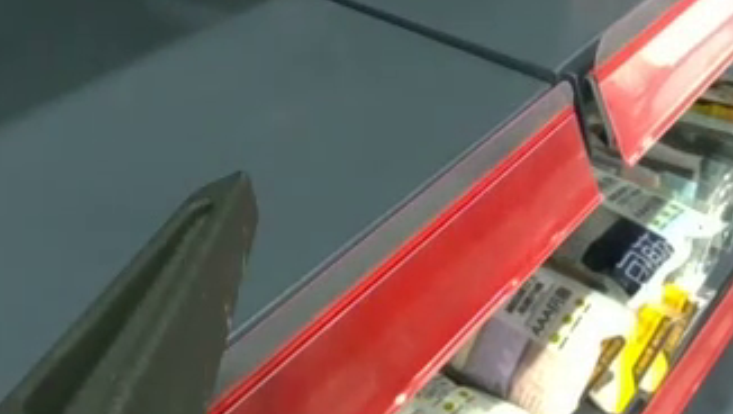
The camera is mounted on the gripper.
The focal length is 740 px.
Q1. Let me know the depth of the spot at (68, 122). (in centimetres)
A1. 28.8 cm

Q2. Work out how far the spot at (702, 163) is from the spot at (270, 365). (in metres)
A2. 0.686 m

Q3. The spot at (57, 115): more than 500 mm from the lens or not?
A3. no

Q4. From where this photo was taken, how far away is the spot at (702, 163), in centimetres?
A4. 75.5 cm

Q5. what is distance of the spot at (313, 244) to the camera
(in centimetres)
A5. 21.6 cm

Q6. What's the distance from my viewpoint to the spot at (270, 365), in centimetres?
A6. 19.3 cm

